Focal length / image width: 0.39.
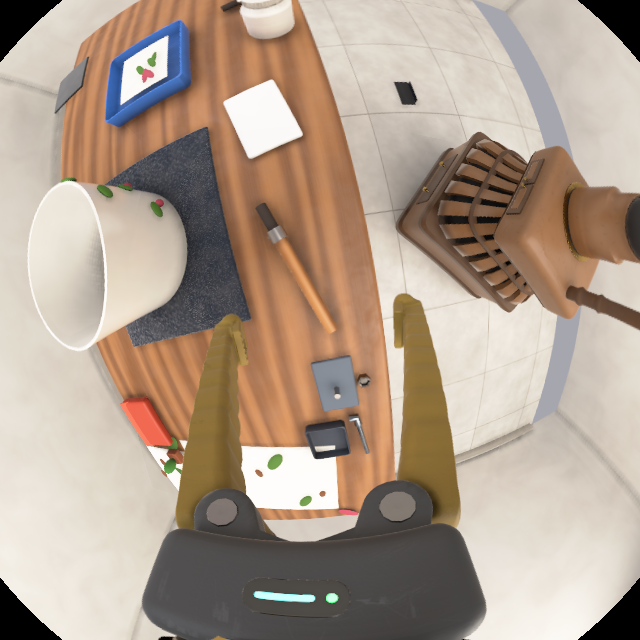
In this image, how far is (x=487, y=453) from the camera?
146.0 cm

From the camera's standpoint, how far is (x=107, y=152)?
0.282 metres

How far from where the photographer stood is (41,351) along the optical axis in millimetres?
753

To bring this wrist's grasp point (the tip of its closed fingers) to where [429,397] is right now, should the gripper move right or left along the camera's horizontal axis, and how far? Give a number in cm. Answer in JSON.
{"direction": "right", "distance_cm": 4.6}

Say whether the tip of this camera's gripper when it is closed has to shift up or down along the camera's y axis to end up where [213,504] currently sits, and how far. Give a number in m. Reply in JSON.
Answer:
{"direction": "down", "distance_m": 0.047}

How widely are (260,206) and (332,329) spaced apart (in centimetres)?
21.3

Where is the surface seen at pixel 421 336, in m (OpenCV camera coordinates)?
(0.063, 0.010, 0.144)

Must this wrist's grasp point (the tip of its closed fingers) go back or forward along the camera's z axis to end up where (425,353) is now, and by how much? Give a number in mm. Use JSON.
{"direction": "back", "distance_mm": 110}

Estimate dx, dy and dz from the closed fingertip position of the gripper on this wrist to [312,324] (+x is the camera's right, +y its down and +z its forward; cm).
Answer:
(-1.0, 0.4, 16.5)

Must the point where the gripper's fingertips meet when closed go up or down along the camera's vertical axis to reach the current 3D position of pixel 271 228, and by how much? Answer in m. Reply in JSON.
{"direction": "up", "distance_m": 0.132}

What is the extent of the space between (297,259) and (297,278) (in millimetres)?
28

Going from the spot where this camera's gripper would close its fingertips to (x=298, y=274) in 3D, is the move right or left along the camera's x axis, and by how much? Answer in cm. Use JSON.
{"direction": "left", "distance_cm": 2.9}

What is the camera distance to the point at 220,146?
0.303 metres

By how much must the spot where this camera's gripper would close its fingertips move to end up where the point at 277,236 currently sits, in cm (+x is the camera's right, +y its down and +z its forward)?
(-5.8, -11.9, 9.5)

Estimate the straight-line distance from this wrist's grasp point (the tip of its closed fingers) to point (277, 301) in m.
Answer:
0.169

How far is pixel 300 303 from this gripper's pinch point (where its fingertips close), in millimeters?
159

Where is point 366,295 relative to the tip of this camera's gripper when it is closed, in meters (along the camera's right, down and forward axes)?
(0.075, -0.042, 0.150)

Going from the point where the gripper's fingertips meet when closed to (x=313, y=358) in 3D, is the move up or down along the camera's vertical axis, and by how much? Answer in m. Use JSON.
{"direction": "down", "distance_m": 0.063}

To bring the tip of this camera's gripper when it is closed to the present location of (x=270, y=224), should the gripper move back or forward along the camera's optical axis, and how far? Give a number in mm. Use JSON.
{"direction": "forward", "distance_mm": 94}
